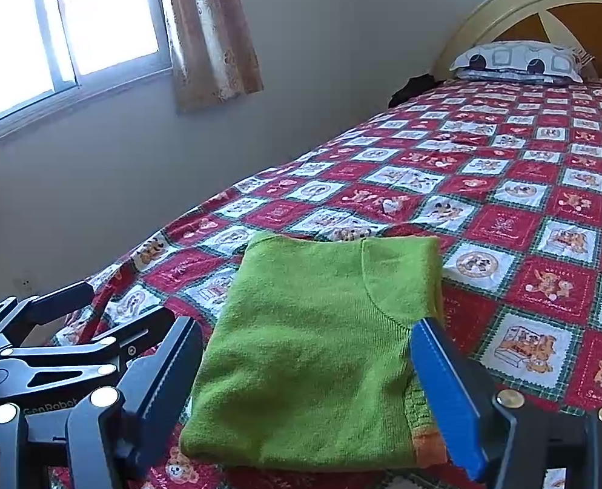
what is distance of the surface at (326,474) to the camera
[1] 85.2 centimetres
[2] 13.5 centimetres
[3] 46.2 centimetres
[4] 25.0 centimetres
4

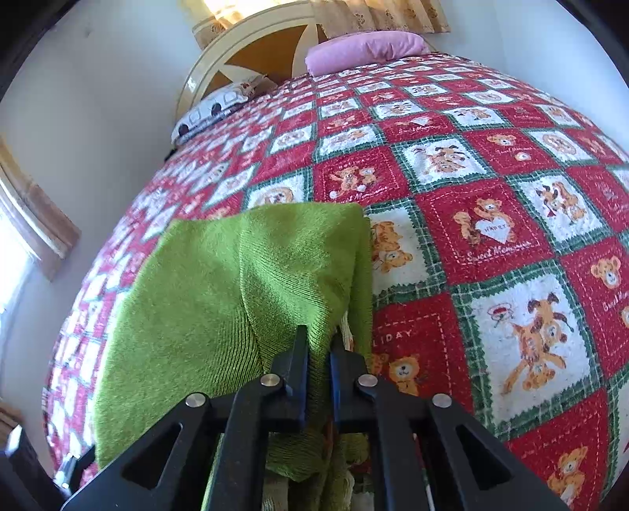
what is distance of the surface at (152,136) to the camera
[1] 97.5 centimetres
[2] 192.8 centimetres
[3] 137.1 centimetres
3

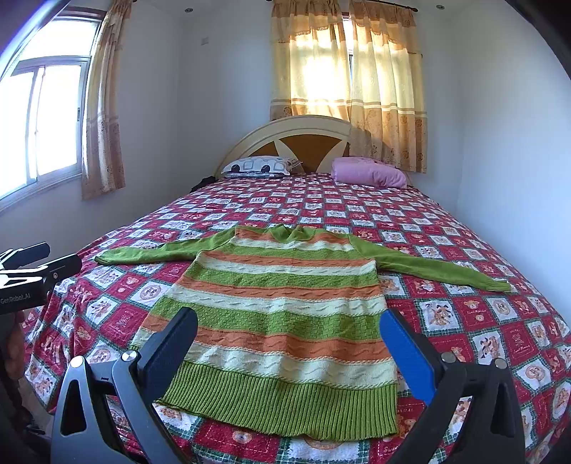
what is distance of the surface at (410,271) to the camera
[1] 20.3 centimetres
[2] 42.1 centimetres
2

